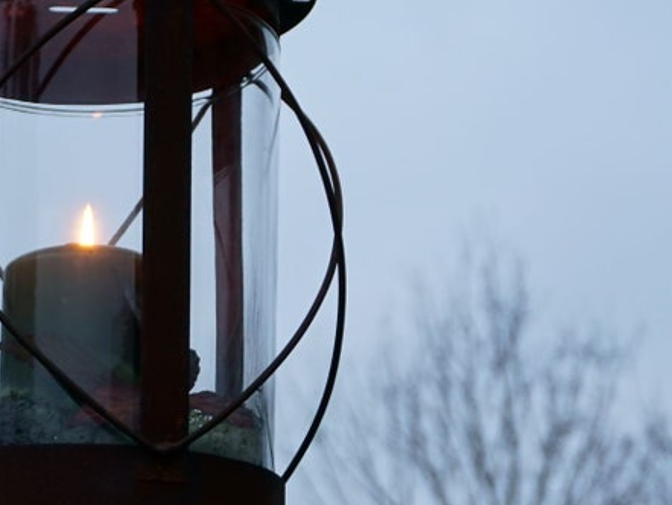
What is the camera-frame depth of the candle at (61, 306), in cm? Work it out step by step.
Edges: (88, 206), (88, 393)
Real size across the view ≈ 21.3 cm
Size in pixels = 393 - 206 = 187 px
Focal length ≈ 1960 px
Distance from the camera = focal length * real size / size in pixels = 1960 * 21.3 / 187 = 223.3 cm
